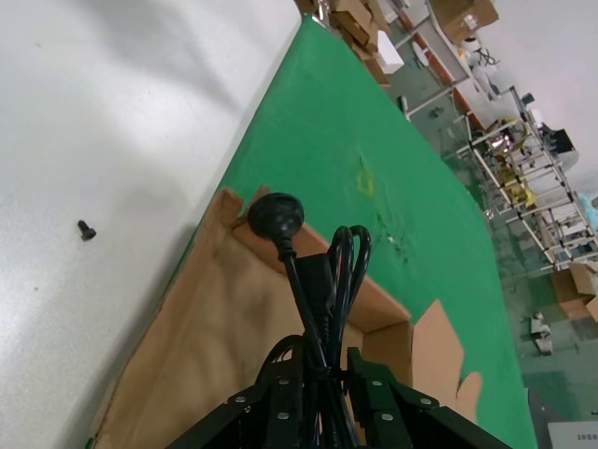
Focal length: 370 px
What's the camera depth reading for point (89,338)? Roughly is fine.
20cm.

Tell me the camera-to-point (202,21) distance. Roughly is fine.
39cm.

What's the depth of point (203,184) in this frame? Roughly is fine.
30cm.

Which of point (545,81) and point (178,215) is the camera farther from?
Point (545,81).

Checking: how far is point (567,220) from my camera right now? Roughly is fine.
461cm.

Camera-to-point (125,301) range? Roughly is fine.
22cm.

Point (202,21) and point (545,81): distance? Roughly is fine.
481cm.

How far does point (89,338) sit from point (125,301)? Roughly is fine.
3cm.

